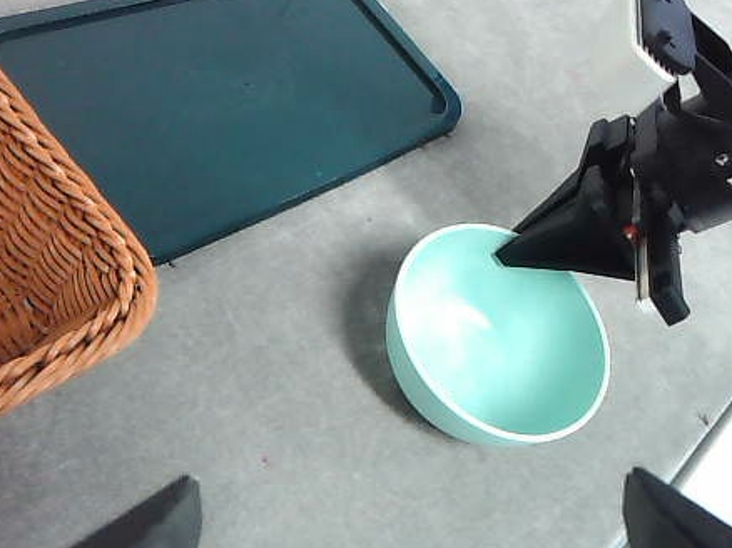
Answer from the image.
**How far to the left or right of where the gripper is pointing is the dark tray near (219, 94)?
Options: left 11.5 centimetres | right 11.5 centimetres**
left 11.5 centimetres

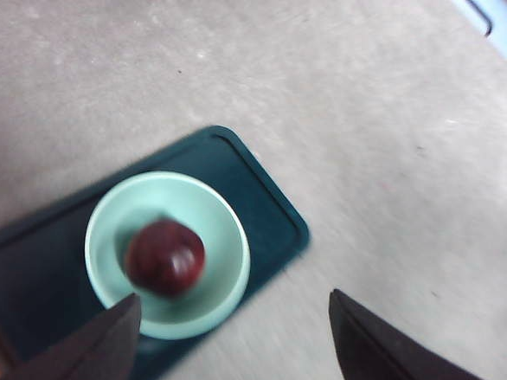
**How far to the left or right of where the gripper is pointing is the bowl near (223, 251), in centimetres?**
Left 1.2 centimetres.

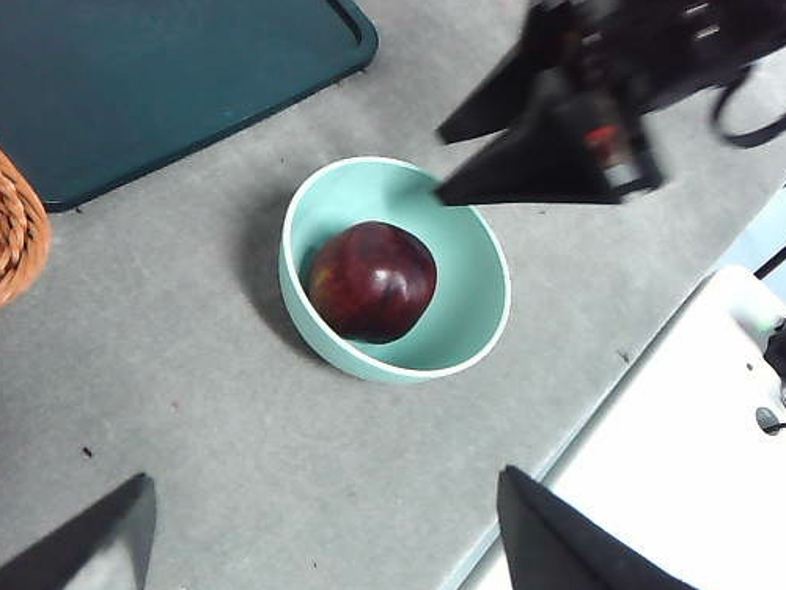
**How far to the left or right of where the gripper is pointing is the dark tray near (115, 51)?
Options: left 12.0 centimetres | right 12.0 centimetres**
left 12.0 centimetres

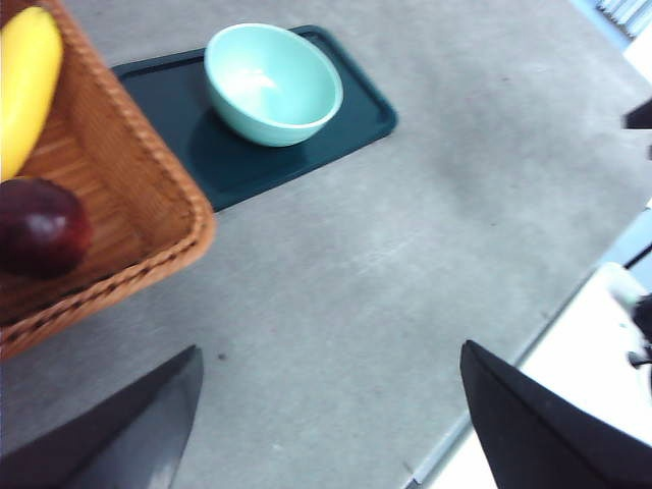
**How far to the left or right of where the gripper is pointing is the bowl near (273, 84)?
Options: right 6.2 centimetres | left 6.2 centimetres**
left 6.2 centimetres

